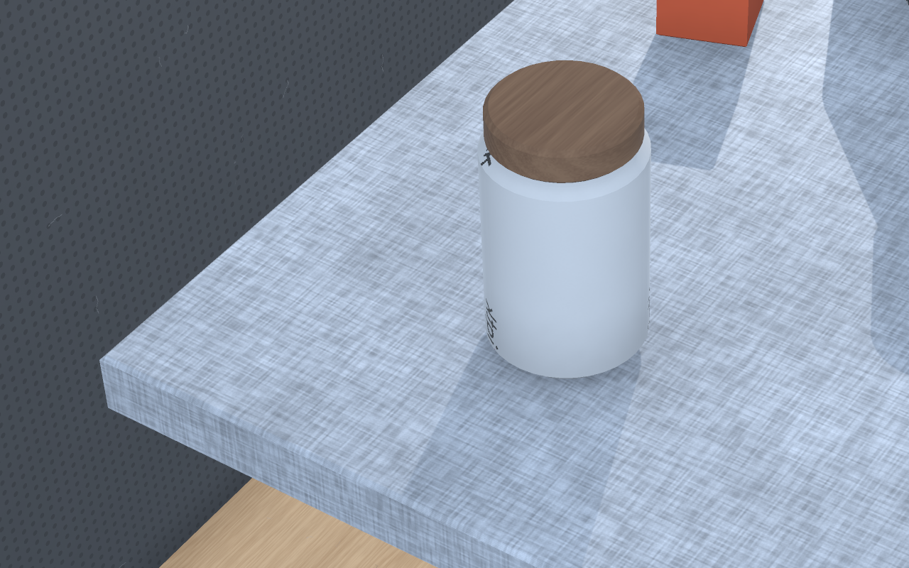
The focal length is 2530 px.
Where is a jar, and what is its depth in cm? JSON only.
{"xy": [565, 219], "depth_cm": 91.8}
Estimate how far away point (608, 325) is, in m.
0.957
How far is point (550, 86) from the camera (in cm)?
93.3
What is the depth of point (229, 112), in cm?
166.2
